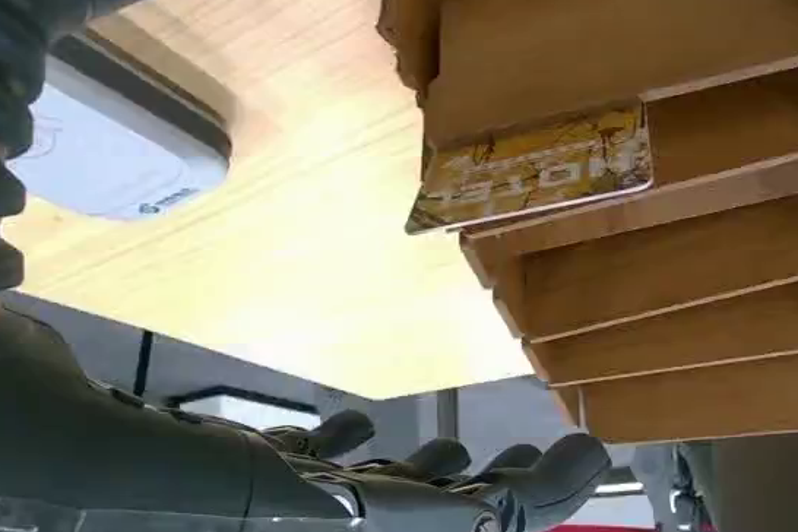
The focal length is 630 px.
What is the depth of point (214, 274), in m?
0.421
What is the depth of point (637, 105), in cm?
14.6
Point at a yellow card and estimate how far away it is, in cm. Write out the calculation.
Position in the image: (532, 168)
Endpoints: (420, 188), (650, 145)
Apparent size = sqrt((650 - 420)^2 + (188 - 145)^2) = 234 px
Real size ≈ 5.3 cm
Distance from the camera = focal length * real size / apparent size = 630 * 5.3 / 234 = 14.3 cm
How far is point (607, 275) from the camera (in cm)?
21.1
